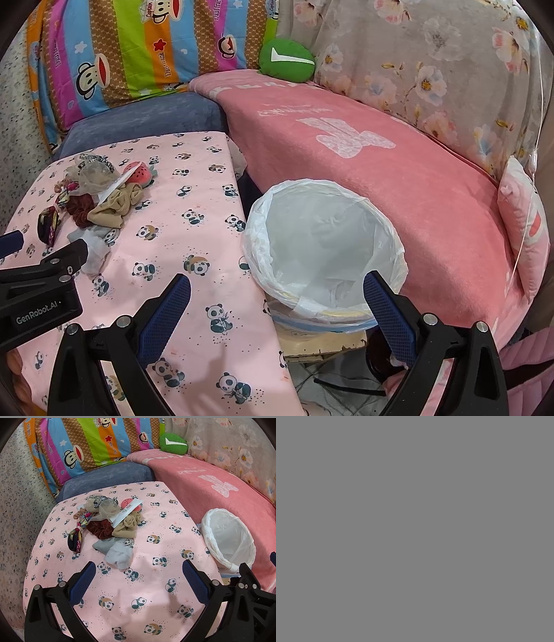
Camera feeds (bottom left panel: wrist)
Q1. Could you estimate how far the pink panda tablecloth at (155, 590) is from the camera? I need it in centimeters.
A1. 20.4 centimetres

Q2. how far is it the grey sock at (119, 554) to the beige stocking at (127, 525)
I need it in centimeters.
A2. 8.7 centimetres

Q3. Tell me how far into the scene the beige stocking at (127, 525) sits, measured from the camera. I need it in centimeters.
A3. 28.1 centimetres

Q4. The grey sock at (119, 554) and the white paper strip at (127, 512): which of them is farther from the lens?
A4. the white paper strip

Q5. distance camera the dark red scrunchie at (100, 528)
I need it in centimeters.
A5. 29.4 centimetres

Q6. The surface at (204, 486) — depth? I need it in centimeters.
A6. 41.6 centimetres

